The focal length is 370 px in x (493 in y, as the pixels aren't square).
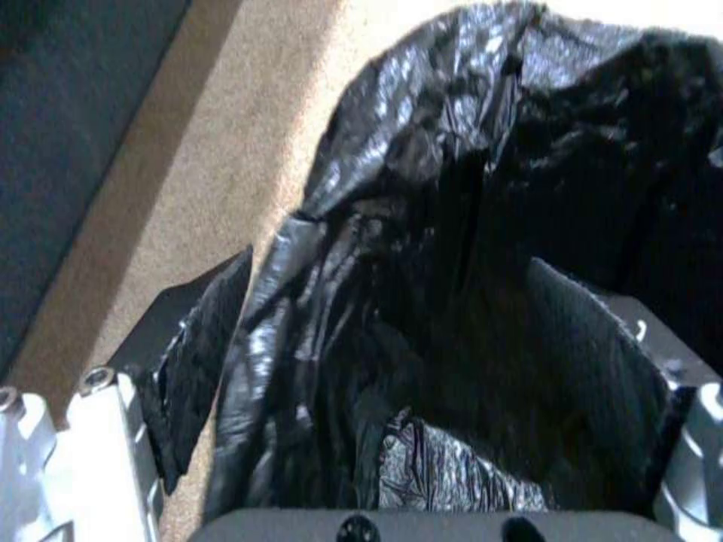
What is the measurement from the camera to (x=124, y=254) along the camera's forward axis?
1.464 ft

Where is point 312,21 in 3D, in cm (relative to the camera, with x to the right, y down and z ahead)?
(-6.8, -27.6, 54.5)

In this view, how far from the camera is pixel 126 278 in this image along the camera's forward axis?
437mm

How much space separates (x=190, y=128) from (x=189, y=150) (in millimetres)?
27

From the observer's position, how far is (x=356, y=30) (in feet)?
1.762

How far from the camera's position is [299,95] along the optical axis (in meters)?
0.503

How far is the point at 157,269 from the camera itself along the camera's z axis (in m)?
0.438

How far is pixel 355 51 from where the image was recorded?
1.721 feet

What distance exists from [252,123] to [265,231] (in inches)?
4.98

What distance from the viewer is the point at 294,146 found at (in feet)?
1.569

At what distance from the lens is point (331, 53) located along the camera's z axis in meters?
0.525

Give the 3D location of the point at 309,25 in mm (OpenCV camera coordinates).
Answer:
(-73, -271, 543)

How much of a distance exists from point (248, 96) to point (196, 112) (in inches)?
2.86

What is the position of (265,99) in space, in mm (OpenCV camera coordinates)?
(-127, -174, 503)

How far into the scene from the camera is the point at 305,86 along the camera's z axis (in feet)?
1.664

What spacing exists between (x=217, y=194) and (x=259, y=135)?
8.1cm

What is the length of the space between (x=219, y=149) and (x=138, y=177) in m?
0.107

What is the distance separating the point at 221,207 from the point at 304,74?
0.185 meters
